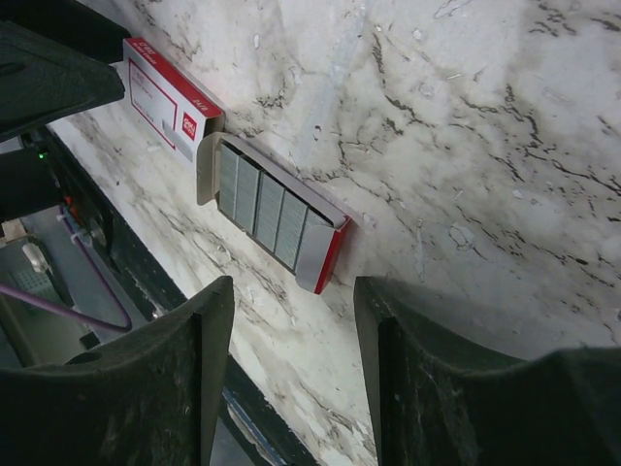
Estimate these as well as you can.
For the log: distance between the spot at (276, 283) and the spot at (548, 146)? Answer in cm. 14.2 cm
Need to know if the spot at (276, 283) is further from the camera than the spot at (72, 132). no
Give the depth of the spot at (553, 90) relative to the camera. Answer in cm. 8.4 cm
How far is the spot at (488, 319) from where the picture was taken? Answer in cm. 12.0 cm
